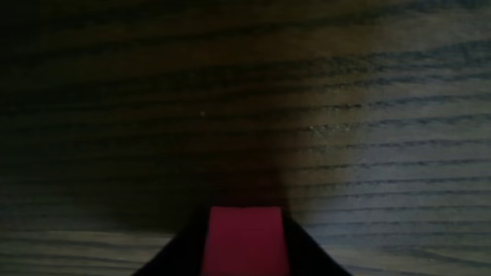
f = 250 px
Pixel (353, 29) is 0 inches above the work surface.
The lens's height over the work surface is 3 inches.
